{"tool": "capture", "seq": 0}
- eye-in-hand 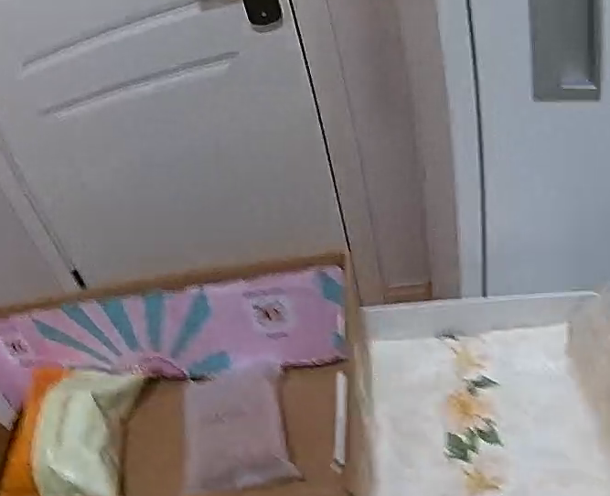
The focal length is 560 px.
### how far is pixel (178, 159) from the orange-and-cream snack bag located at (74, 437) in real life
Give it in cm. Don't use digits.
ninety-nine centimetres

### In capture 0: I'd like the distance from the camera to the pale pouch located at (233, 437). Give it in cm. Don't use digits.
thirty-four centimetres

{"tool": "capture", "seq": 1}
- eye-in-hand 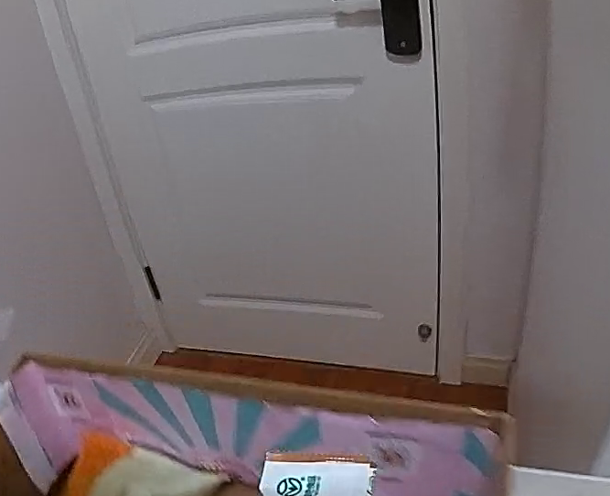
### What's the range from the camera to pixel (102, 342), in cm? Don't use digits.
one hundred thirty-nine centimetres

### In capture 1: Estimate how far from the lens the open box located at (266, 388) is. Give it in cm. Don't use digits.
twenty-nine centimetres

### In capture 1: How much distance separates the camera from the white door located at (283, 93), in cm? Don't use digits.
one hundred ten centimetres

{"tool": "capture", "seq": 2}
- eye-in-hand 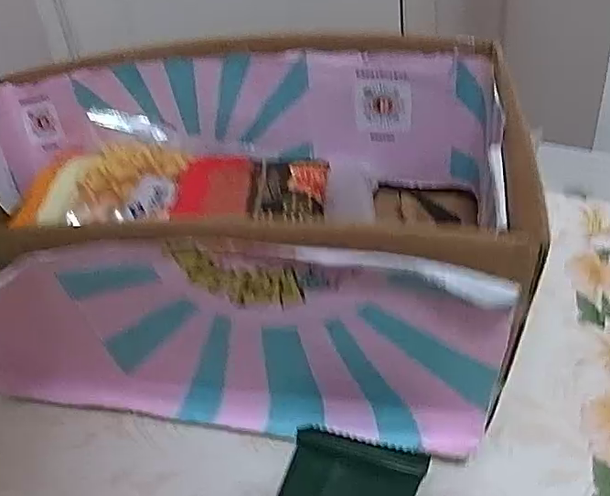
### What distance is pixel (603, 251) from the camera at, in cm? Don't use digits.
twenty-nine centimetres

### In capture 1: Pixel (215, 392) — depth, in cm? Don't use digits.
thirty centimetres

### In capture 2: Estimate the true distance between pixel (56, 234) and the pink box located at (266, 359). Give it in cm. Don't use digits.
eight centimetres

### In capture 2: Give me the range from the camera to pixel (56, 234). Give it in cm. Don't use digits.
seventeen centimetres

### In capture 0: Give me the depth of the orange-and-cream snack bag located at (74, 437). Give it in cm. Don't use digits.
thirty-five centimetres

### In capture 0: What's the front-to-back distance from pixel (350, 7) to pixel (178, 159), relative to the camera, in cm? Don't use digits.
twenty-four centimetres

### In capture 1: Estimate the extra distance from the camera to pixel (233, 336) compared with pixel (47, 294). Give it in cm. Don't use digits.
thirty-five centimetres

